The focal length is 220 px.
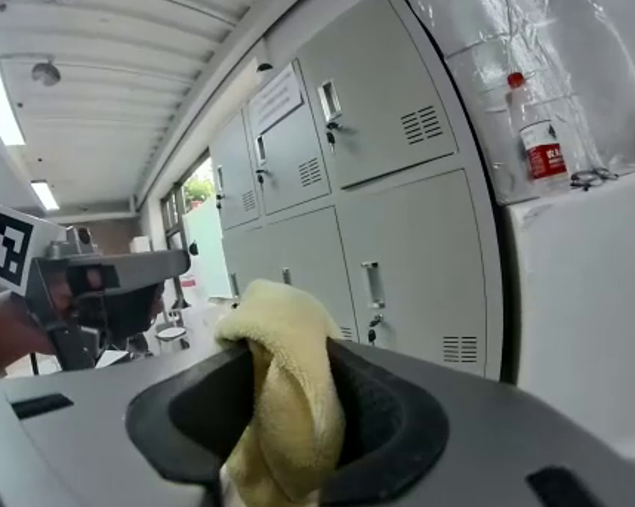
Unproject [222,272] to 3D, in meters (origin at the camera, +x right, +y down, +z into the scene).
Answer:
(-1.146, 0.251, 2.580)

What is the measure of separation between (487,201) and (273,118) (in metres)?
0.607

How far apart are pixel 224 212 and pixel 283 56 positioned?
1.070 metres

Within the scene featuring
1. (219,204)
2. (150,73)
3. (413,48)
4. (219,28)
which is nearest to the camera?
(413,48)

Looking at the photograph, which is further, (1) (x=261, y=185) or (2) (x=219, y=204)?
(2) (x=219, y=204)

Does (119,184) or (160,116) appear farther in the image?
(119,184)

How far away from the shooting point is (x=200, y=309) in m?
1.942

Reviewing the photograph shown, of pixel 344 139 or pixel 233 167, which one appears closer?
pixel 344 139

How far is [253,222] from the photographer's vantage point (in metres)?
0.757

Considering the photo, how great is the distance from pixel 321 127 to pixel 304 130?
62 millimetres

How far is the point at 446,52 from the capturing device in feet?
1.168

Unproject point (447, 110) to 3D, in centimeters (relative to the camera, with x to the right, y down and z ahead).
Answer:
(25.1, -25.9, 34.4)

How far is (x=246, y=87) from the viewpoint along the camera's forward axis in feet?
4.856

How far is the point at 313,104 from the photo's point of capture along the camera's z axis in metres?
0.513

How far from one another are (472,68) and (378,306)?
57.2 cm

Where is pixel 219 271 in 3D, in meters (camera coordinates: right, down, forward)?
(-1.205, 0.238, 2.621)

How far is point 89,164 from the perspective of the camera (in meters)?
2.064

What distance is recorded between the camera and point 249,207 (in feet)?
2.480

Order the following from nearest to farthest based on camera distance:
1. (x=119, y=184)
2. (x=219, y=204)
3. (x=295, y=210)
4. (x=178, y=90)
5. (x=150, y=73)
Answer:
(x=295, y=210)
(x=219, y=204)
(x=150, y=73)
(x=178, y=90)
(x=119, y=184)

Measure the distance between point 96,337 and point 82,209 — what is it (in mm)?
5260

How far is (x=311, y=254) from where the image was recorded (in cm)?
61.8

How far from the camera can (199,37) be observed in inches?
42.57

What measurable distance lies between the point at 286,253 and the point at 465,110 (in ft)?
1.916
